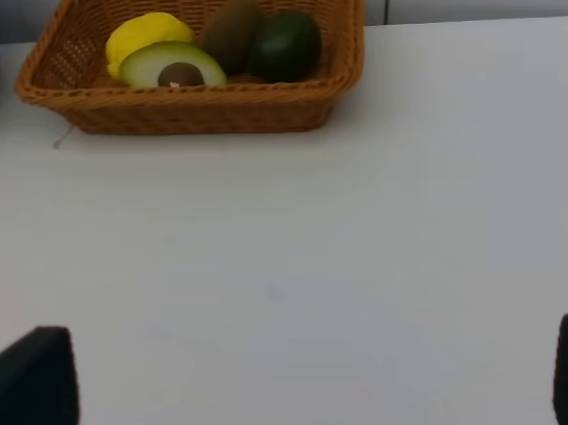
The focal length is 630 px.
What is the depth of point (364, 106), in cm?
57.8
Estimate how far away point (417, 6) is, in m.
0.68
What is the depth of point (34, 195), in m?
0.53
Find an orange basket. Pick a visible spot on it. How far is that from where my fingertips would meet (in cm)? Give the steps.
Where the fingertips would meet: pixel (310, 347), depth ≈ 12.0 cm
Orange basket: pixel (191, 110), depth ≈ 52.6 cm
Ahead = object depth − fingertip depth = 52.6 − 12.0 = 40.6 cm
Right of the fingertips ≈ -9.0 cm
Down from the fingertips ≈ -9.5 cm
Distance = √(ahead² + right² + down²) = √(40.6² + (-9.0)² + (-9.5)²) = 42.7 cm
